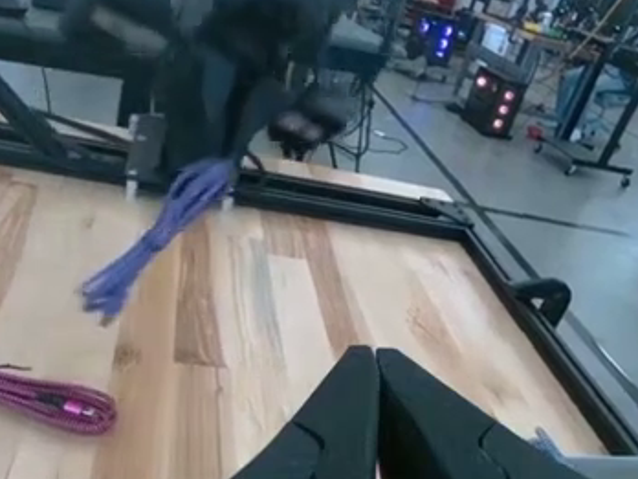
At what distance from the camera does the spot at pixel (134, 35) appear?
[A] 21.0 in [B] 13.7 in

[B]

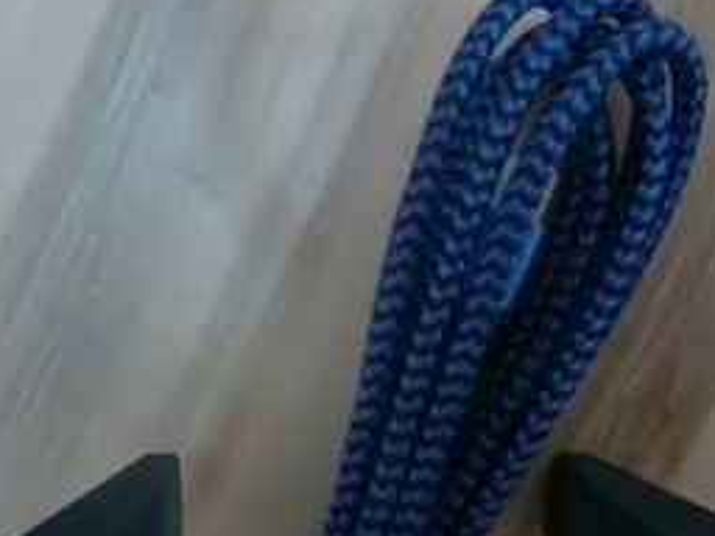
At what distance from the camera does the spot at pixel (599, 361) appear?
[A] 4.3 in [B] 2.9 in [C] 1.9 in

[A]

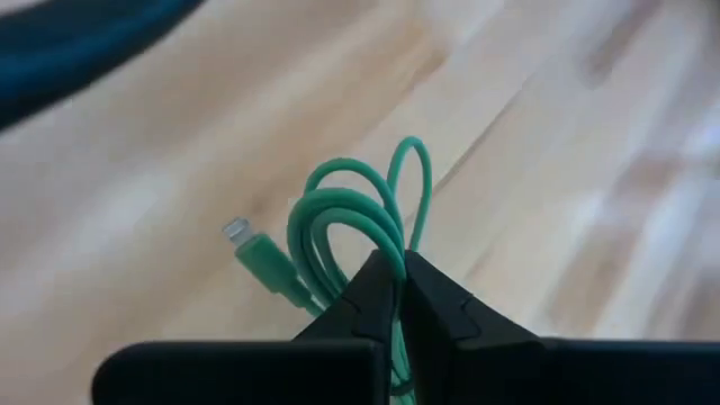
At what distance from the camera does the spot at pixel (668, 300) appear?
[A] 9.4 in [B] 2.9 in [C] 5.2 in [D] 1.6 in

[A]

